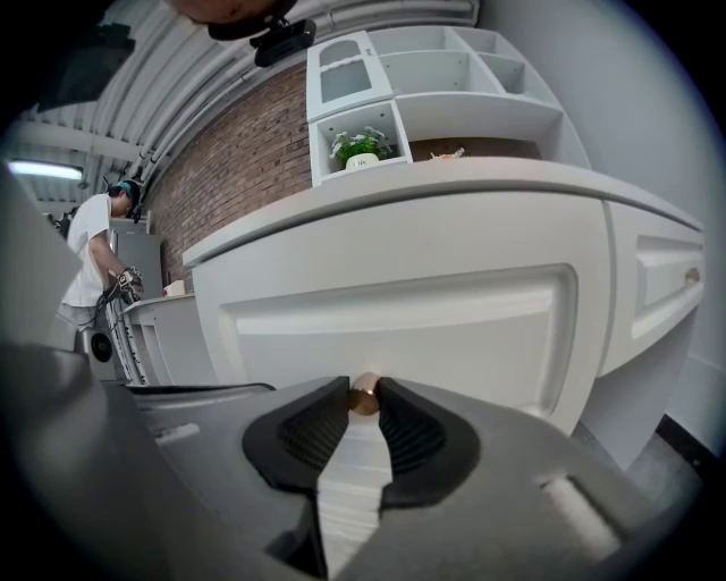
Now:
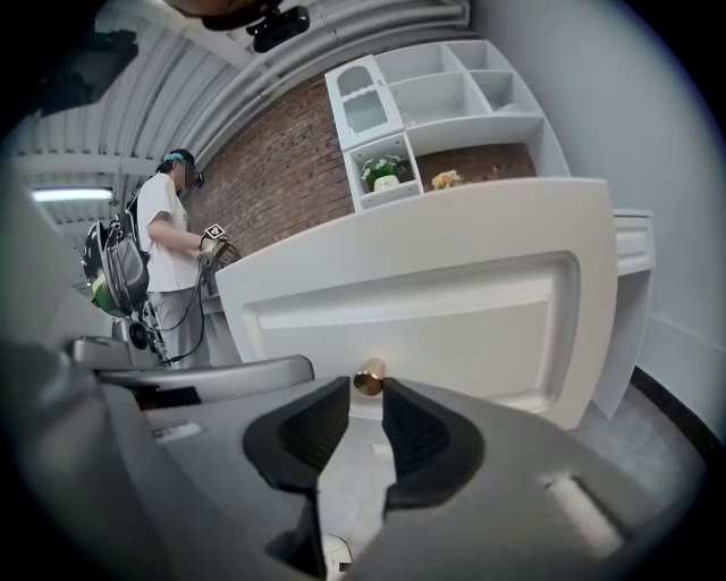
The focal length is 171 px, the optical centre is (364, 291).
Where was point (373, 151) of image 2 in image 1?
[349, 123]
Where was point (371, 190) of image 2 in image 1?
[340, 170]
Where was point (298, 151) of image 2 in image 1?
[269, 136]
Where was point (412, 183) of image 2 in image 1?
[397, 160]
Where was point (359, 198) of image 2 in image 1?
[320, 178]
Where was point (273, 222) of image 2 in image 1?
[230, 218]
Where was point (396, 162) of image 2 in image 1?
[379, 140]
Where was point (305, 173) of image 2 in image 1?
[272, 160]
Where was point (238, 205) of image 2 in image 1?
[199, 198]
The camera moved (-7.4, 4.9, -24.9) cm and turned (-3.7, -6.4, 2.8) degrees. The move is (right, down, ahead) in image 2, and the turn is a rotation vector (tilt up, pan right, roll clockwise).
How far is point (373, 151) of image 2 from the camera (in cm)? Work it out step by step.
In image 1: (349, 123)
Lens distortion: too large to triangulate
Estimated depth ≈ 66.7 cm
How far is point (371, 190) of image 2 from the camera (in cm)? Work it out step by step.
In image 1: (340, 170)
Lens distortion: too large to triangulate
Estimated depth ≈ 76.5 cm
